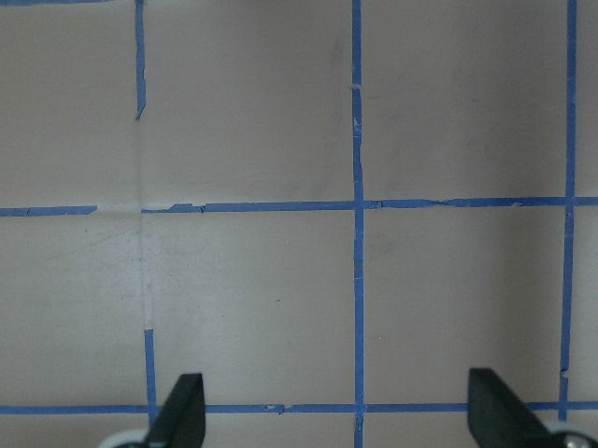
Distance of the spot at pixel 78,67 relative to the spot at pixel 467,290 in cm? Answer in JSON. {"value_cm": 51.1}
Please tell me the depth of the spot at pixel 78,67 as seen from the camera. [cm] Answer in JSON. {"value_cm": 48.8}
Taking depth into account, what's the distance between the spot at pixel 316,358 and the spot at pixel 299,260 in cm? Answer in JSON. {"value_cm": 11.9}
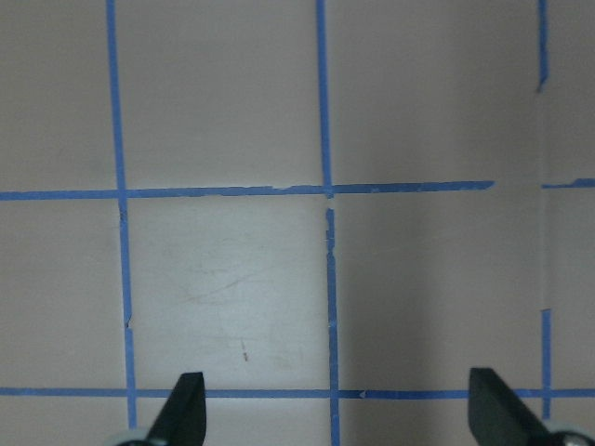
Distance of the spot at pixel 165,242 relative to the spot at pixel 163,384 in cm? Answer in JSON. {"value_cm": 17.2}
Please tell me the depth of the spot at pixel 144,232 as seen from the camera. [cm] Answer in JSON. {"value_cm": 51.2}
Taking depth into account, what's the distance between the spot at pixel 535,400 and the spot at pixel 305,307 in cm? Answer in JSON. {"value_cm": 28.7}
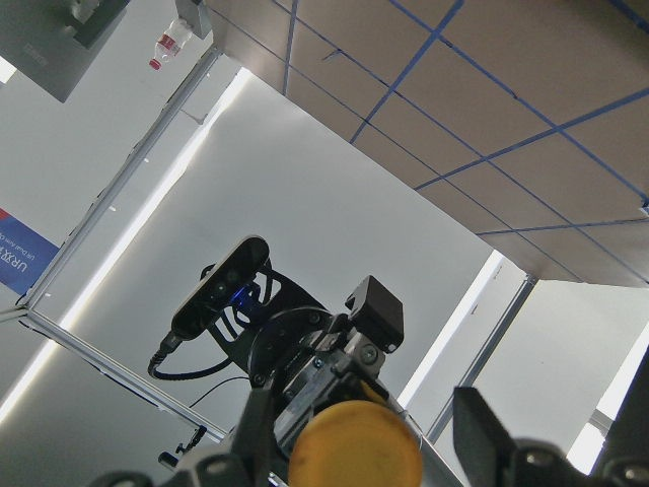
Distance of the spot at pixel 440,264 relative to the spot at pixel 496,117 in cm? Answer in JSON. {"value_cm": 206.8}
Please tell me the depth of the spot at pixel 440,264 as seen from the camera. [cm] Answer in JSON. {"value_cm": 281.6}
Taking depth into account, what's the distance between the spot at pixel 302,236 and the spot at pixel 550,467 in cm? Answer in JSON. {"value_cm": 260.5}
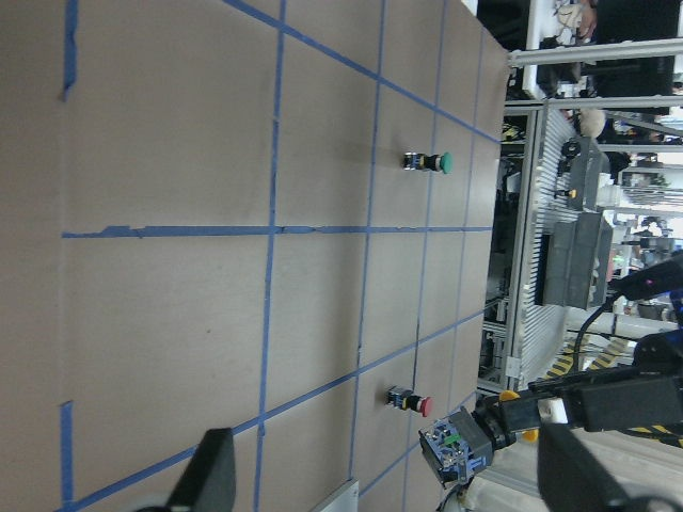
Distance of the spot at pixel 623,399 relative to the spot at pixel 429,33 in cm? Answer in JSON. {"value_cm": 75.0}
Please tell me the depth of the spot at pixel 623,399 as seen from the camera. [cm] Answer in JSON. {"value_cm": 37.2}
Taking depth into account, what's the distance between the spot at pixel 323,149 and the spot at pixel 499,59 in cm? Answer in JSON. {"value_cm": 81.3}
